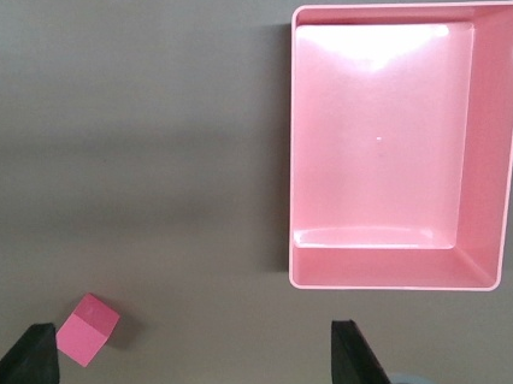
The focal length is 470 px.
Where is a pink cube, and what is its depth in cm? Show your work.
Location: (82, 336)
Endpoints: (68, 316), (104, 343)
Size in pixels = √((104 − 68)² + (343 − 316)²) = 45 px
Real size ≈ 6.1 cm
Depth = focal length × real size / size in pixels = 470 × 6.1 / 45 = 63.7 cm
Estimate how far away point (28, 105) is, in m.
0.635
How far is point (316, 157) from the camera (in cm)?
62.1
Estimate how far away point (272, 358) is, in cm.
68.9
